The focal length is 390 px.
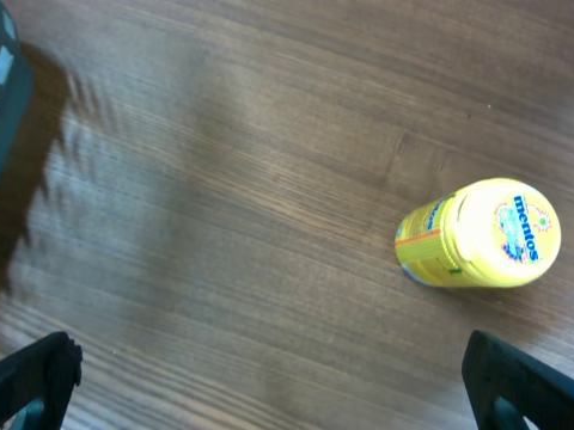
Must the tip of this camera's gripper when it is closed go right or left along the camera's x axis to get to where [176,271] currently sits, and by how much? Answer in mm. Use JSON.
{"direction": "left", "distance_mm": 72}

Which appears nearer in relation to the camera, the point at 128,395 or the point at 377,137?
the point at 128,395

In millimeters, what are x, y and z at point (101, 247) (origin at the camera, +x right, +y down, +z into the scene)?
(-129, 23, 262)

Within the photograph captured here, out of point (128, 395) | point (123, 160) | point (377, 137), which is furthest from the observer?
point (377, 137)

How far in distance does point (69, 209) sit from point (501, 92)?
0.345 metres

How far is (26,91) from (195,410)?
0.825ft

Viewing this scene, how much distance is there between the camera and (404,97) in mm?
310

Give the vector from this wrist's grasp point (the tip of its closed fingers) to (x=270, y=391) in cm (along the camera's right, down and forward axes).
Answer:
(-0.6, 8.4, 16.3)

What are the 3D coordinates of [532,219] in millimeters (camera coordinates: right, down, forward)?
(122, 2, 197)

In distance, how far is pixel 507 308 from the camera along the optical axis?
28.7 centimetres

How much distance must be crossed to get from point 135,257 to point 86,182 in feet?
0.214

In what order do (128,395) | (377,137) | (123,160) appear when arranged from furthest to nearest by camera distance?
(377,137) → (123,160) → (128,395)

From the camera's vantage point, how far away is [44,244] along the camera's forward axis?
0.258 m

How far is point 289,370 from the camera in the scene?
0.262 m

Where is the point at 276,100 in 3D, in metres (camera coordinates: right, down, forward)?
(-0.008, -0.087, 0.297)

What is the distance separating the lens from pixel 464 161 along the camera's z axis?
0.305 meters

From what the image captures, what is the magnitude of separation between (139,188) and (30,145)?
85 mm

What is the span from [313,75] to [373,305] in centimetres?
18.0

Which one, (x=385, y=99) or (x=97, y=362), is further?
(x=385, y=99)

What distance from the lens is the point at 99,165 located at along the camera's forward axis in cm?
27.3

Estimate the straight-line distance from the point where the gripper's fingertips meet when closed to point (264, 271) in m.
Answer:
0.177

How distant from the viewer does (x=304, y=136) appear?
29.4cm

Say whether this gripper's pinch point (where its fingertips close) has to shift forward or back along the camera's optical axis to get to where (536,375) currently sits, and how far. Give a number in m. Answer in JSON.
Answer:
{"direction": "back", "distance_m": 0.023}

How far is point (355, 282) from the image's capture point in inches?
10.93

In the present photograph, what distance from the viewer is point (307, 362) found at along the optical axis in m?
0.264

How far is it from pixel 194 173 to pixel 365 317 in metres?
0.159

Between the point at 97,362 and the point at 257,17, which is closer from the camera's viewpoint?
the point at 97,362
